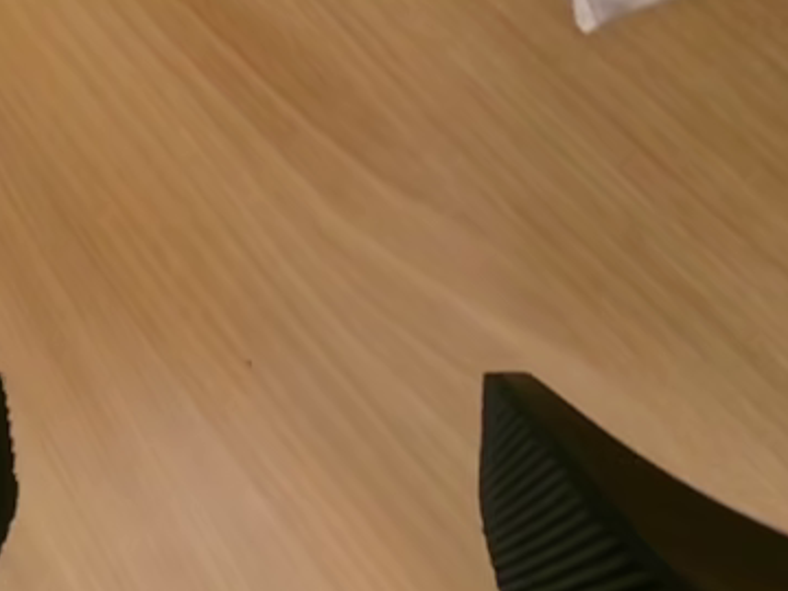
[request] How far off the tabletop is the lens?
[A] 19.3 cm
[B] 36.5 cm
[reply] [A] 19.3 cm
